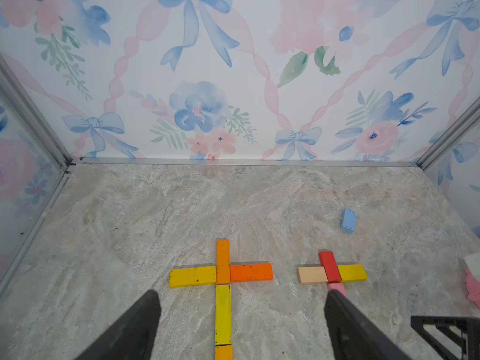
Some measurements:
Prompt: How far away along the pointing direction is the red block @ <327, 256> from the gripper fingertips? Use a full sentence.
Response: Looking down the gripper's axis, the fingertips are behind the red block @ <327, 256> by 274 millimeters.

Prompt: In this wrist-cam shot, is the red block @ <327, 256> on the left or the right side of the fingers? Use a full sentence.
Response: To line up with the red block @ <327, 256>, the gripper must shift right.

